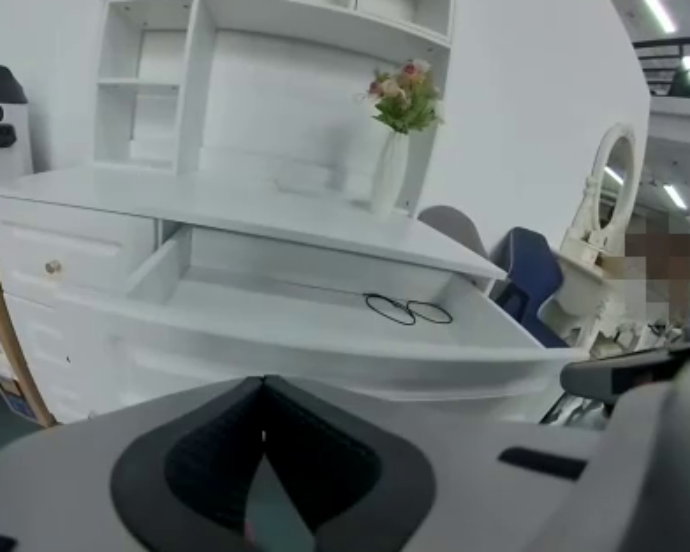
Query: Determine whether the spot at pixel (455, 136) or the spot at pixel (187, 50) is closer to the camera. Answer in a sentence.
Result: Of the spot at pixel (455, 136) and the spot at pixel (187, 50), nearest the camera position is the spot at pixel (187, 50).
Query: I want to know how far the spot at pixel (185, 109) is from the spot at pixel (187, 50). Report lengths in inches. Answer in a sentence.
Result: The actual distance between the spot at pixel (185, 109) and the spot at pixel (187, 50) is close to 6.2 inches.
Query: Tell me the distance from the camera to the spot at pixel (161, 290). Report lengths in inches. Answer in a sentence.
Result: The spot at pixel (161, 290) has a depth from the camera of 11.5 inches.
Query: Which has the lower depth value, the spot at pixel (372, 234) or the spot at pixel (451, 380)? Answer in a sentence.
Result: Between the spot at pixel (372, 234) and the spot at pixel (451, 380), the one that comes first in depth is the spot at pixel (451, 380).
